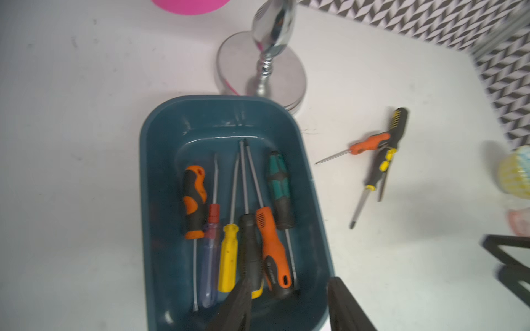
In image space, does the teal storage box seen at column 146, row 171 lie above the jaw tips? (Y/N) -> Y.
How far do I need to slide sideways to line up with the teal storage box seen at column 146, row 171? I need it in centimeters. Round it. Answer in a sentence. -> Compared with the fingertips, the teal storage box seen at column 146, row 171 sits off to the side by 12 cm left.
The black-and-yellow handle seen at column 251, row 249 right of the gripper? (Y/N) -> N
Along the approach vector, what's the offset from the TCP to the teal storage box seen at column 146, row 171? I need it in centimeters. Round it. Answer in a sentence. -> Along the gripper's pointing direction, the teal storage box seen at column 146, row 171 lies ahead of the fingertips by 8 cm.
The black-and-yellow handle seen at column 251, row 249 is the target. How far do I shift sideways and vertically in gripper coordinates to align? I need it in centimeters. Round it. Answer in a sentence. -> Aligning the claw with the black-and-yellow handle seen at column 251, row 249 in the tool frame takes 3 cm left and 8 cm down.
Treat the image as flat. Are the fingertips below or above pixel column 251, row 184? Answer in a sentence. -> In the image, the fingertips are below pixel column 251, row 184.
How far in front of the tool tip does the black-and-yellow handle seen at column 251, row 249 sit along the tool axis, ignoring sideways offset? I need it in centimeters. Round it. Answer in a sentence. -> The gripper's remaining advance to be level with the black-and-yellow handle seen at column 251, row 249 is 9 cm.
